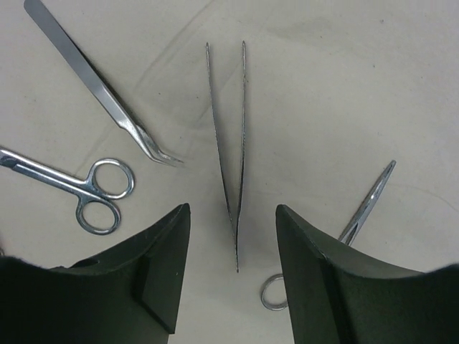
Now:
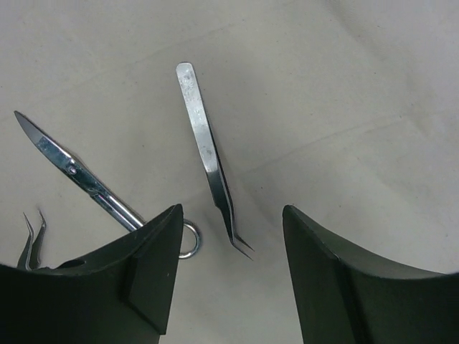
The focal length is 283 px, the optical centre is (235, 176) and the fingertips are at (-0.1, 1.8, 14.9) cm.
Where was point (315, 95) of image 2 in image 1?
out of view
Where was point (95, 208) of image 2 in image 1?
[23, 179]
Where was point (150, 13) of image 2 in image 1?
out of view
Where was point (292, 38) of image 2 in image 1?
out of view
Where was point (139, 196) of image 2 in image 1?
[56, 152]
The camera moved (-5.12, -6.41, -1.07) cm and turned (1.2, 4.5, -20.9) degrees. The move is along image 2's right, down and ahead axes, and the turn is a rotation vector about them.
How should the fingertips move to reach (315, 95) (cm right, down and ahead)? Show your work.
Same point in image 1: out of view, so can't triangulate
Depth ≈ 15.7 cm
Right of the camera = (x - centre x) × depth / focal length = (315 - 235) × 15.7 / 283 = 4.4 cm
Down from the camera = (y - centre y) × depth / focal length = (95 - 176) × 15.7 / 283 = -4.5 cm
From the fingertips = (right, down, depth) - fingertips = (4.4, -4.5, 15.7) - (-0.1, 1.8, 14.9) = (4.5, -6.3, 0.8) cm
Between the fingers? no
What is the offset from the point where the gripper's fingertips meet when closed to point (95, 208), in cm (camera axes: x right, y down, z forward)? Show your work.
Same point in image 1: (23, 179)
Lens distortion: small
Without the rotation = (23, 179) rotated by (-1.2, -4.5, 20.9) degrees = (0, 100)
Parallax in y = 100 - 208 = -108 px
Pixels from centre = 100 - 176 = -76 px
Depth = (focal length × move down - pixels from centre × move ahead) / parallax = (283 × (-6.41) - (-76) × (-1.07)) / (-108) = (-1814.03 - 81.32) / (-108) = -1895.35 / (-108) = 17.5 cm
Right of the camera = (x - centre x) × depth / focal length = (95 - 235) × 17.5 / 283 = -8.7 cm
Down from the camera = (y - centre y) × depth / focal length = (208 - 176) × 17.5 / 283 = 2.0 cm
From the fingertips = (right, down, depth) - fingertips = (-8.7, 2.0, 17.5) - (-0.1, 1.8, 14.9) = (-8.6, 0.2, 2.6) cm
Between the fingers? no
